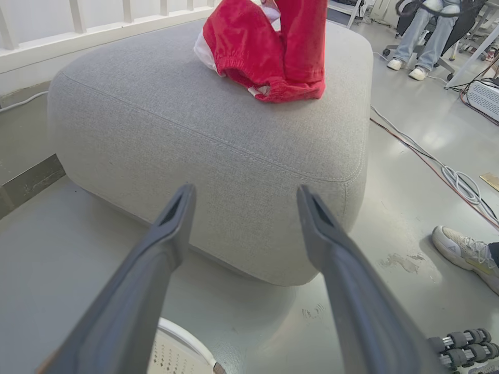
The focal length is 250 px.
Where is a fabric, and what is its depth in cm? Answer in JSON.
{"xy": [157, 126], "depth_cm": 35.0}
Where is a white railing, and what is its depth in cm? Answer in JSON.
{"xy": [7, 61], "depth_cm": 52.9}
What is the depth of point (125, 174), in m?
0.40
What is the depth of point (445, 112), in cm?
158.3
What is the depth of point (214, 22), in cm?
34.3
